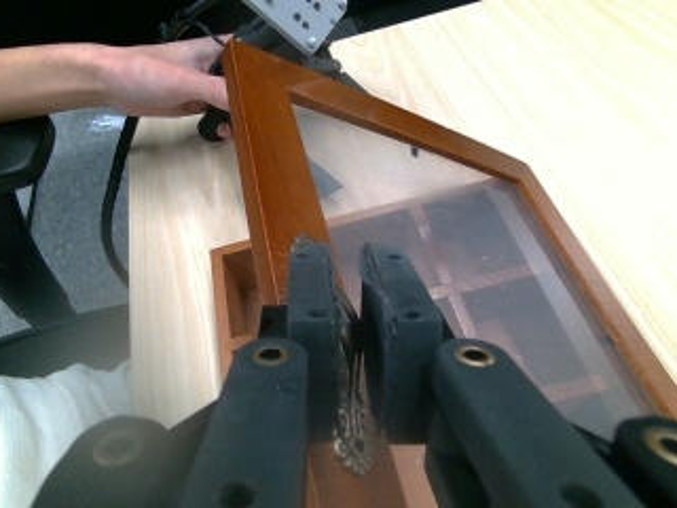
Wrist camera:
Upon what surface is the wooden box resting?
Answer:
The wooden box is resting on a table with a light wood-grain surface.
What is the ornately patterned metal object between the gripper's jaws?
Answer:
It appears to be a decorative metal handle or a similar fitting.
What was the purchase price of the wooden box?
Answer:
The photo cannot show this.
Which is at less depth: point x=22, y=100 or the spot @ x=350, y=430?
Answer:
The spot @ x=350, y=430.
